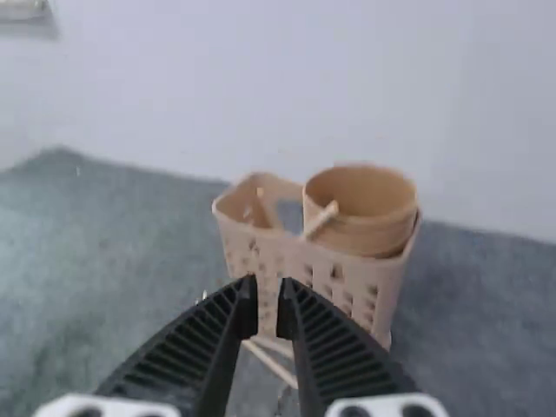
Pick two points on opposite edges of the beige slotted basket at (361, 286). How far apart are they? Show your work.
Actual size ≈ 14.4 cm
Edges: (223, 243), (400, 286)
Apparent size = sqrt((400 - 223)^2 + (286 - 243)^2) = 182 px
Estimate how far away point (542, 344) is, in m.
0.37
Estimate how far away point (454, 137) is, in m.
0.46
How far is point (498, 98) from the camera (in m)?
0.41
